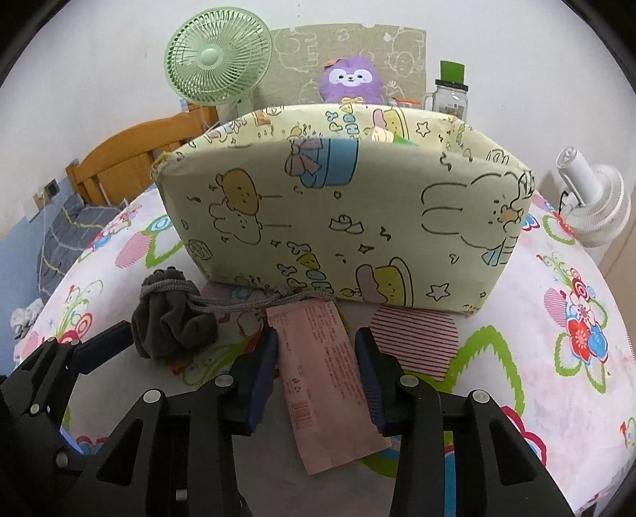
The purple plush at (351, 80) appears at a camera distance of 396 mm.
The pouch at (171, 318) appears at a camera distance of 123 mm.
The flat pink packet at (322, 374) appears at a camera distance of 114 mm.
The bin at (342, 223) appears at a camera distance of 110 mm.
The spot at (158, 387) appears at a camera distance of 121 mm.
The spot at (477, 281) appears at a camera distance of 113 mm.
